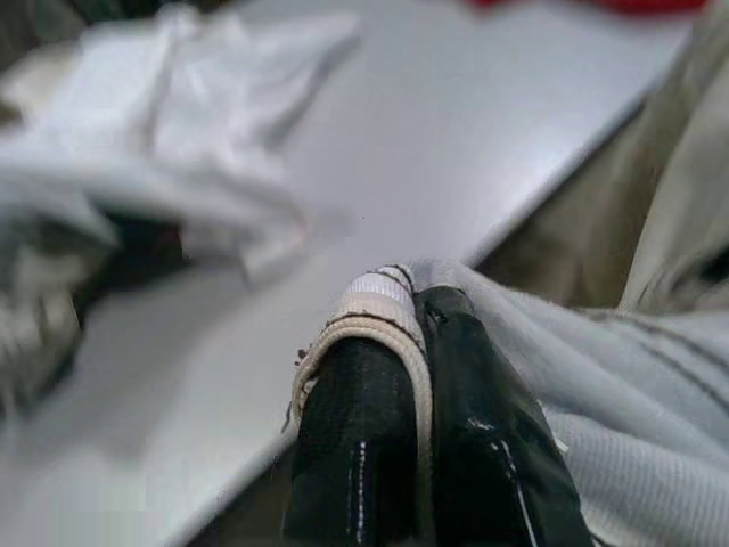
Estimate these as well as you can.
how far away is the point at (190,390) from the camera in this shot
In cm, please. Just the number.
26.0

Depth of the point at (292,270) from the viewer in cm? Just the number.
28.1

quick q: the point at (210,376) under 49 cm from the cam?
yes

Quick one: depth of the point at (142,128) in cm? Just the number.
27.0

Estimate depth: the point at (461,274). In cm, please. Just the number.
9.8

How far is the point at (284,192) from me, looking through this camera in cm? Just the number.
24.5

